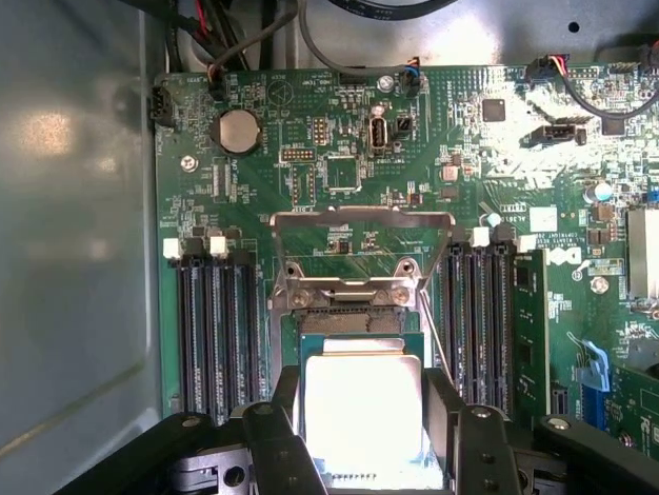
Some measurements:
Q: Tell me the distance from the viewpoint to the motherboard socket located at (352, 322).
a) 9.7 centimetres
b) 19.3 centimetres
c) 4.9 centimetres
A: b
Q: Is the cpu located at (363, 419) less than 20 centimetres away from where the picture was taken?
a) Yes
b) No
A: a
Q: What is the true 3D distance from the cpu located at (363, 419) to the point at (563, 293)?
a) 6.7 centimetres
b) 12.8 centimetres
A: b
